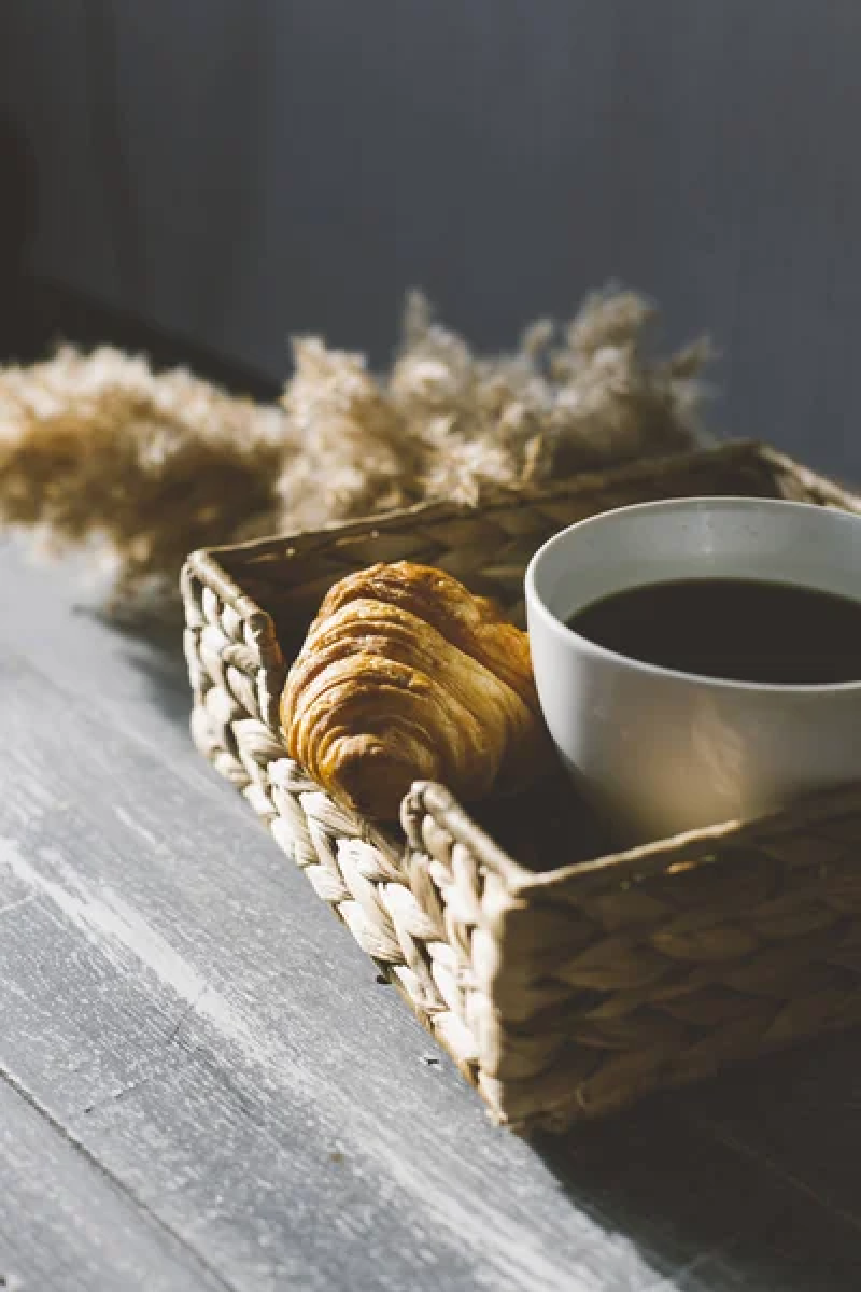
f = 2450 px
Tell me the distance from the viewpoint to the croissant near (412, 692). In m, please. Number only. 0.745
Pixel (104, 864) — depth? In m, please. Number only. 0.812
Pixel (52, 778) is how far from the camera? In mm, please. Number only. 862
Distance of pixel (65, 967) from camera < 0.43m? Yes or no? no
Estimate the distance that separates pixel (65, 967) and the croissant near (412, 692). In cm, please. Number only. 13.9
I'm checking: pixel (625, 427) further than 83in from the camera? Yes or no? no
